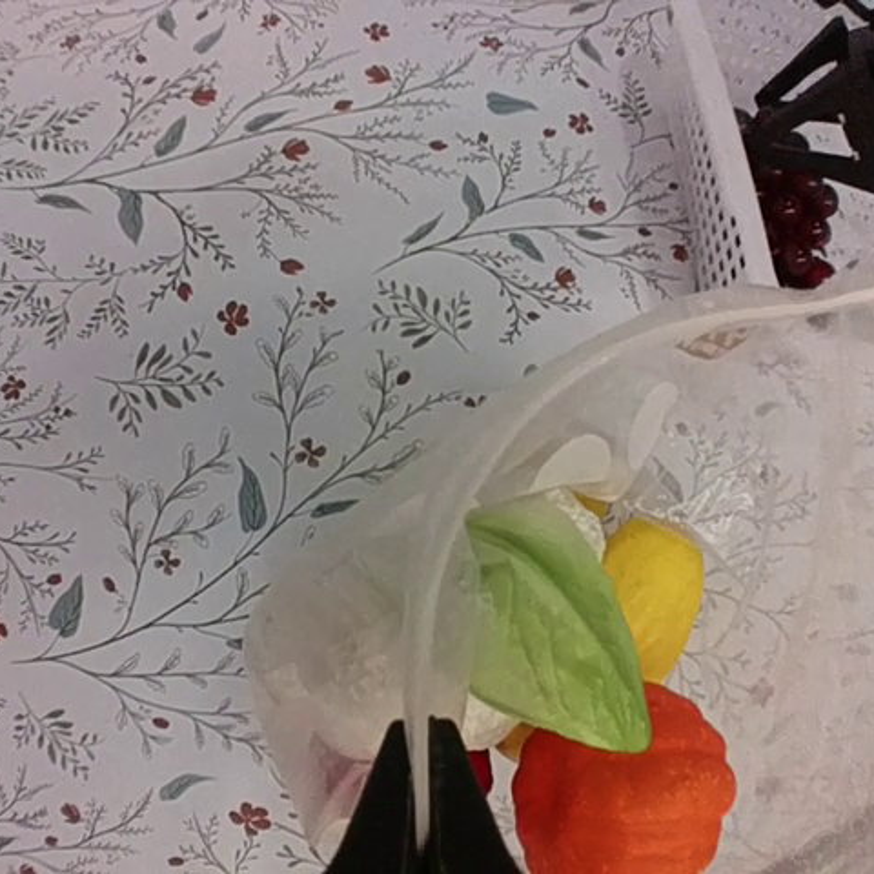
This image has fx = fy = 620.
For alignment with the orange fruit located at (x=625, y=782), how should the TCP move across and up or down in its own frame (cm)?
Move 5.5 centimeters to the right and 6.2 centimeters down.
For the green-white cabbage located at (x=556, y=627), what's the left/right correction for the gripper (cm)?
Estimate: 3.0 centimeters to the right.
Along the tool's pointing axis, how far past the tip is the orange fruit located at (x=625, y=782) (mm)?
Looks like 27 millimeters.
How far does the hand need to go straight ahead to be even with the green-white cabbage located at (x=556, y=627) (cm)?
The green-white cabbage located at (x=556, y=627): 3.9 centimeters.
